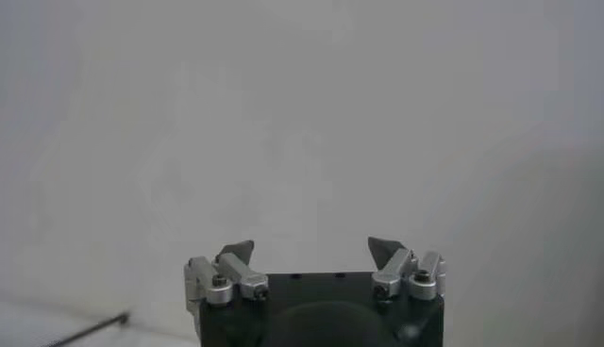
The z-distance from the camera to pixel (529, 242) is 17.1 inches.
The distance of pixel (389, 75) from pixel (284, 74) is about 5.3 inches.
From where the picture was taken, pixel (284, 74) is about 15.9 inches away.
Pixel (185, 98) appears at a camera distance of 16.2 inches.
Pixel (308, 64) sits 15.8 inches from the camera.
Between pixel (395, 97) and pixel (369, 300), the object deeper in the scene is pixel (395, 97).
The distance between the lens and pixel (389, 75) is 15.8 inches.
